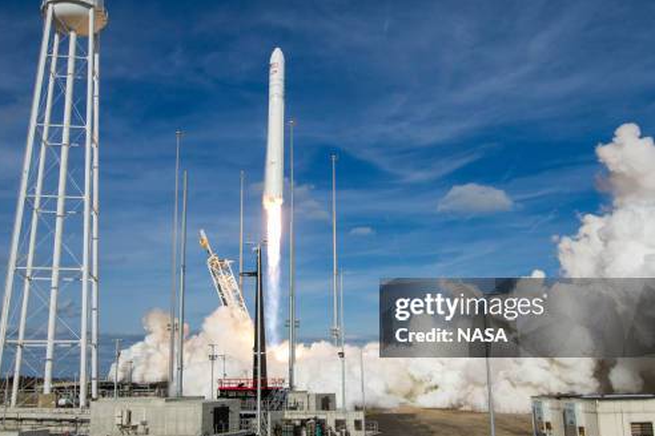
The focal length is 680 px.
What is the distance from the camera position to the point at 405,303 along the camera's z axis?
7211 cm

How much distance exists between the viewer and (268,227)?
73765mm

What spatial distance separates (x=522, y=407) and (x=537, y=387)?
286cm

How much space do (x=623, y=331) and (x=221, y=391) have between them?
40.3 meters

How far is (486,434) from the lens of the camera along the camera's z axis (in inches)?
2194

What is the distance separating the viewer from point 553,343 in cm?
7538

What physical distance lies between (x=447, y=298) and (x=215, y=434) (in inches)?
1489

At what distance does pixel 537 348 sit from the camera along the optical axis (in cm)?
7733

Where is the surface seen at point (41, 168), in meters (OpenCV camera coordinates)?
(-26.46, -4.63, 62.71)

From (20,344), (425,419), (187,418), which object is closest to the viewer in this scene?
(187,418)

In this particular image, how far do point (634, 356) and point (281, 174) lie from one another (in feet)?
134

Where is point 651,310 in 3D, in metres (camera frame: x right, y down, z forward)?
(31.60, 9.04, 67.72)

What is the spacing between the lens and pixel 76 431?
2246 inches

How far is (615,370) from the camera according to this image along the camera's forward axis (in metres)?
71.1

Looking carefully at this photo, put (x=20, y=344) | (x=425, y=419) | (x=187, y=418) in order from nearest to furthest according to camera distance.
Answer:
(x=187, y=418) < (x=20, y=344) < (x=425, y=419)

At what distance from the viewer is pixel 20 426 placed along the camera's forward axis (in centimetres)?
6035

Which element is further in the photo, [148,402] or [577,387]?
[577,387]

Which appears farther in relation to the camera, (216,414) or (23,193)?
(23,193)

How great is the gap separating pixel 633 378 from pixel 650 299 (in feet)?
28.4

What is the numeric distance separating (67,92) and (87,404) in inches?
1167

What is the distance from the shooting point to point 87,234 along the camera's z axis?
200 feet

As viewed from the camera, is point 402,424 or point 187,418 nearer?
point 187,418

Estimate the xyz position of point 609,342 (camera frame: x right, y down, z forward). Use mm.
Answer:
(28577, 12656, 70326)
